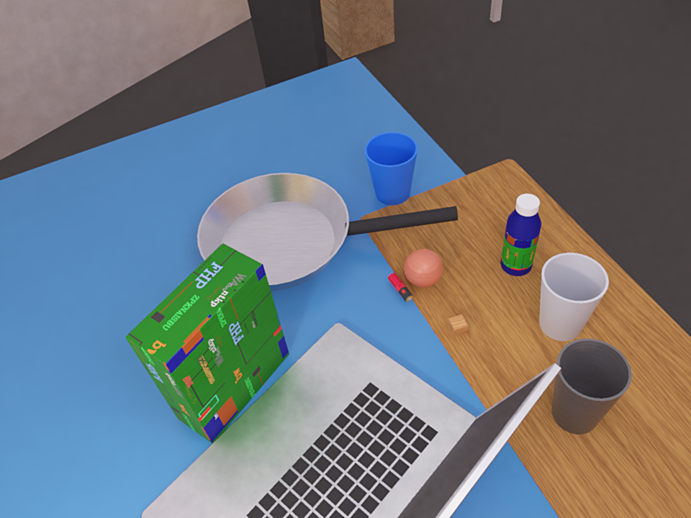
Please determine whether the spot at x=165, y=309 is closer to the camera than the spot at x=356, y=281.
yes
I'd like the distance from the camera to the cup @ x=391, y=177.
~99.7 centimeters
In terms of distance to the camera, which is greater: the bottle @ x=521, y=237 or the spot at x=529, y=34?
the spot at x=529, y=34
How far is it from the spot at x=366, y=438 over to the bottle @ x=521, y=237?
~34.6 centimeters
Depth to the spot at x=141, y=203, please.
~111.5 centimeters
